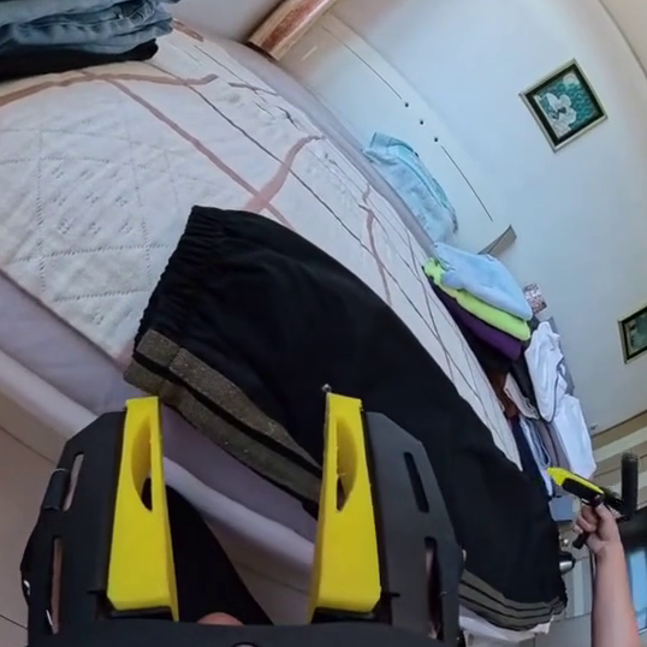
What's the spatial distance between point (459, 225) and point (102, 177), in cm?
301.3 cm.

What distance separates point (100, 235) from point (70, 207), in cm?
3.0 cm.

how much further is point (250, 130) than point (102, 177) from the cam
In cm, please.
31.2 cm.

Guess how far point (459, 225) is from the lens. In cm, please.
280.7 cm.

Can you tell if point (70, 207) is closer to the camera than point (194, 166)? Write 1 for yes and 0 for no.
1

